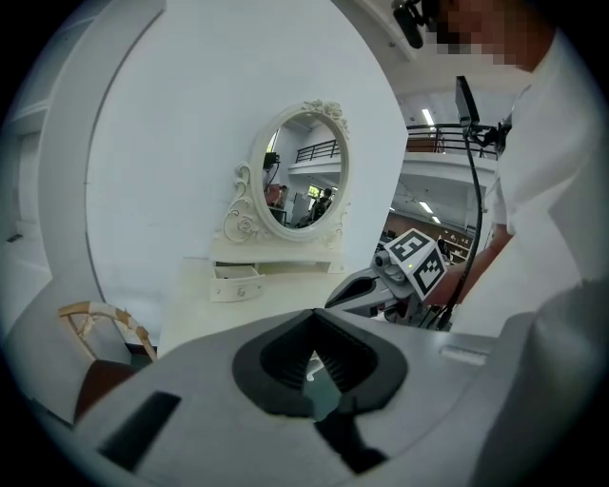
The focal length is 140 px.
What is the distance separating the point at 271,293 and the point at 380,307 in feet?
1.432

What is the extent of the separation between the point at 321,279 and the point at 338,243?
1.030 feet

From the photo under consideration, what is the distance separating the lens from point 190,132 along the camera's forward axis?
38.3 centimetres

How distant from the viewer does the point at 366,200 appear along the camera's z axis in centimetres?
103.6

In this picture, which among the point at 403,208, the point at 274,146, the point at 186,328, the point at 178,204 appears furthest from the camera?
the point at 403,208

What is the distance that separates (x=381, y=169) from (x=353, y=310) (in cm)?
120.9

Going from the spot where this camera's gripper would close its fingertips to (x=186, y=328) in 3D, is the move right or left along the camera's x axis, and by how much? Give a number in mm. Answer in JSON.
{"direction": "left", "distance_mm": 308}

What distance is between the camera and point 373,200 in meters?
1.092

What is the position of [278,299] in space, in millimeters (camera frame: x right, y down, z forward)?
(-110, 216, 520)

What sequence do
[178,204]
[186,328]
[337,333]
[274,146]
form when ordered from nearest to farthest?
[337,333] < [186,328] < [178,204] < [274,146]

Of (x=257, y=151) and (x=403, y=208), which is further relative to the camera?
(x=403, y=208)

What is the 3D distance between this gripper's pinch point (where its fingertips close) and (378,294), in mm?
132

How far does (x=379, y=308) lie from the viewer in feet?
0.639

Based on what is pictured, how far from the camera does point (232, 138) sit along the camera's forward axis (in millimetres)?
480

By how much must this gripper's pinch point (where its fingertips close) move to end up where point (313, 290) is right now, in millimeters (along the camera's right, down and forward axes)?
(21, 171, 540)

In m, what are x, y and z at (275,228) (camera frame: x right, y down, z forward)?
(-0.153, -0.068, 0.677)

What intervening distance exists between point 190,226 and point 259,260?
0.336 metres

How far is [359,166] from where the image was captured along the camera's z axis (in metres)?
0.866

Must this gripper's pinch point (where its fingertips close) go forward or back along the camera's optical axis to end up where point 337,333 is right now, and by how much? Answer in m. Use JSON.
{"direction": "back", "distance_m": 0.035}

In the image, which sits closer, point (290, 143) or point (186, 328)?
point (186, 328)

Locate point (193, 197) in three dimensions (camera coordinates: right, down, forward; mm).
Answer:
(-464, -186, 482)

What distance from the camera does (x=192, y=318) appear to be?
298mm

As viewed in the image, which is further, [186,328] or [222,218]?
[222,218]

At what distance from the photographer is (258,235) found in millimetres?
648

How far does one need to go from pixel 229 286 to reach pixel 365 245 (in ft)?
3.839

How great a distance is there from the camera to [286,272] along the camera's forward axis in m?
0.739

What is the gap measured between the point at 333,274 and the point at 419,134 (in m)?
4.501
